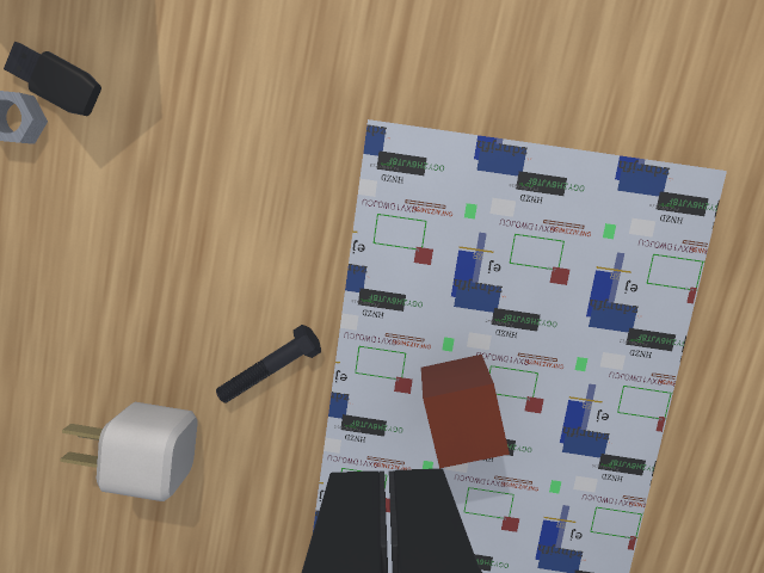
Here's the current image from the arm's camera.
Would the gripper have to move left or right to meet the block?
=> Right, no doubt.
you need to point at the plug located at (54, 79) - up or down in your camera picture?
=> Looks like up.
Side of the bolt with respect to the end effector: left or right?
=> Going by the photo, left.
